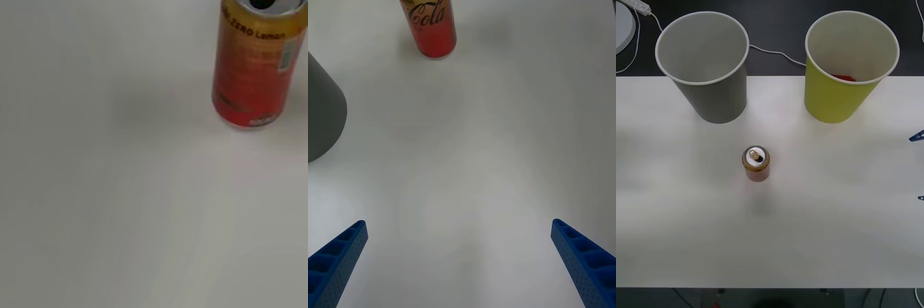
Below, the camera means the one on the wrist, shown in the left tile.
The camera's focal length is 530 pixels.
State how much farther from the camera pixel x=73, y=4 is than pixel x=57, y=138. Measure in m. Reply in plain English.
It's 0.089 m deeper.
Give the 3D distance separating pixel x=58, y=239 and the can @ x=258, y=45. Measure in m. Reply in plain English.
Just about 0.204 m.
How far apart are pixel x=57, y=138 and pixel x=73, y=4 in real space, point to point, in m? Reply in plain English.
~0.156 m
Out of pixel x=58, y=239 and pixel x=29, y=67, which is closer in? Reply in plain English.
Closer: pixel x=58, y=239
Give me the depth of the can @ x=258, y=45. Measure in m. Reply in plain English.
Looks like 0.387 m.
